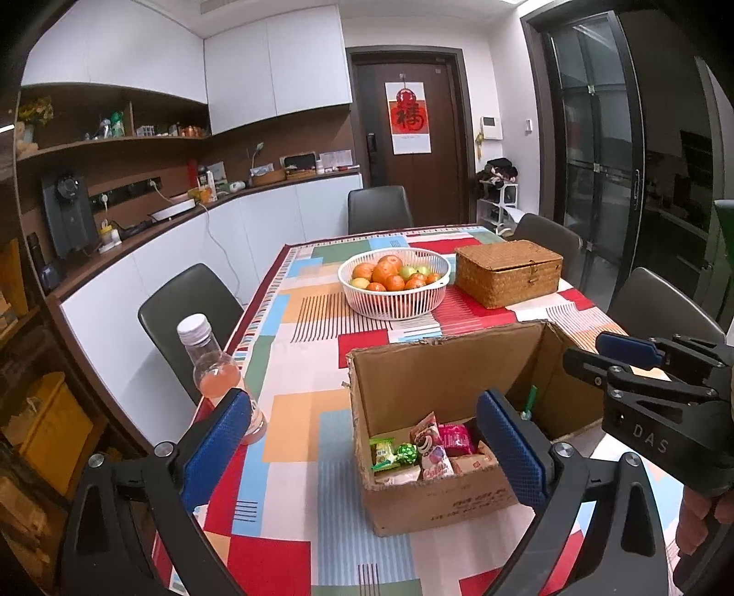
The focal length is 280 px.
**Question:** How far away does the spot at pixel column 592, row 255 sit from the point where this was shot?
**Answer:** 51.6 in

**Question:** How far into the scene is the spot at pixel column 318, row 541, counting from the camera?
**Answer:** 9.0 in

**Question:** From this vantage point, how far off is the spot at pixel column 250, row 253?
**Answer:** 76.1 in

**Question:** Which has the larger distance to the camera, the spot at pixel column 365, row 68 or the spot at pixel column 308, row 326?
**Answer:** The spot at pixel column 365, row 68

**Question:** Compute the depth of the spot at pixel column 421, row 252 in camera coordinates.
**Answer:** 27.9 in

